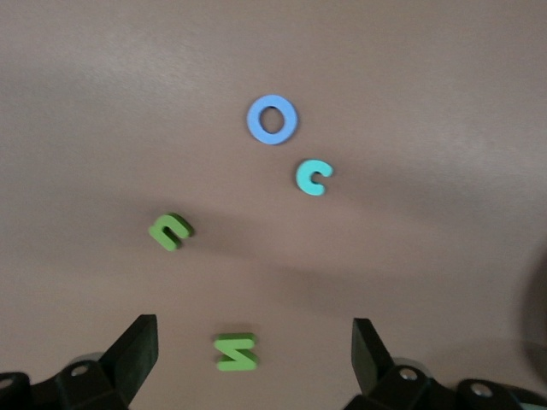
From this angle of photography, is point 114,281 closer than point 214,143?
No

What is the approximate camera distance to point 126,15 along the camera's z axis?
219 mm

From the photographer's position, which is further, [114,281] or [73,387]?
[114,281]

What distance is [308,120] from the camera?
231 mm

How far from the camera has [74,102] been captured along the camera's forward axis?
23.3 cm

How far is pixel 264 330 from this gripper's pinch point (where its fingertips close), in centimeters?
11.4

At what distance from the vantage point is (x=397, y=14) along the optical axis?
0.703 feet

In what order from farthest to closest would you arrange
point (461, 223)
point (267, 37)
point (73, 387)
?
1. point (461, 223)
2. point (267, 37)
3. point (73, 387)

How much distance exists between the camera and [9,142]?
0.790 ft

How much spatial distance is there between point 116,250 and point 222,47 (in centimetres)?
17.1

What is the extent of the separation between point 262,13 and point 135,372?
8.53 inches

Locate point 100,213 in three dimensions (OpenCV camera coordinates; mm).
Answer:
(-134, 4, 252)

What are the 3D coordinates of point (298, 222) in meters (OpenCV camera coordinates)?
(0.017, 0.010, 0.249)

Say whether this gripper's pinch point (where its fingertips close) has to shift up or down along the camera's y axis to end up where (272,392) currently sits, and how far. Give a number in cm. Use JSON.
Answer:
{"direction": "down", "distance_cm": 9.7}

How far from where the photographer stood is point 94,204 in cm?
25.0

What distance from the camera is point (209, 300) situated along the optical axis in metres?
0.266

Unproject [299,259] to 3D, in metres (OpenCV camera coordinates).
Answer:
(0.018, 0.039, 0.255)

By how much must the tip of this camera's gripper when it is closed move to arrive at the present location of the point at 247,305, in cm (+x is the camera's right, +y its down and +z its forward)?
(-1.3, 1.6, 10.2)

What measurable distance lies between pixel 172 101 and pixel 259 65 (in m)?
0.066

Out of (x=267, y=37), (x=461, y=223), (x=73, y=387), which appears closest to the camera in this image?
(x=73, y=387)

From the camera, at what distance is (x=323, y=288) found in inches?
10.27

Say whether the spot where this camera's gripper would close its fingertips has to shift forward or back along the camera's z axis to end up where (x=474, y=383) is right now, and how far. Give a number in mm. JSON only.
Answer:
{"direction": "back", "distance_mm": 66}

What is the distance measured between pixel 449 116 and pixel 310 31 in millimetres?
112

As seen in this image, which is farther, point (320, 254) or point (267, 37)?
point (320, 254)

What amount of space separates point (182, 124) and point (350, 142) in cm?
12.0

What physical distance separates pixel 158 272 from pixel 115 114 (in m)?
0.123

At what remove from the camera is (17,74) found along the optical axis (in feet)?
0.754
